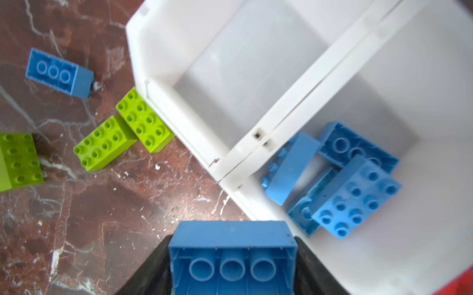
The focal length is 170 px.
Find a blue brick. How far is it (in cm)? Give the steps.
Location: (51, 71)
Endpoints: (54, 88), (65, 60)
Apparent size = sqrt((65 - 54)^2 + (88 - 60)^2) = 30 px
Real size: about 3.5 cm
Distance = focal length * real size / apparent size = 170 * 3.5 / 30 = 19.8 cm
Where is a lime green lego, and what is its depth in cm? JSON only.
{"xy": [153, 132], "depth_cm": 18.1}
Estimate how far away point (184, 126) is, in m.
0.151
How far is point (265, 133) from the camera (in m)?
0.107
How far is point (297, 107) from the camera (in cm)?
10.4
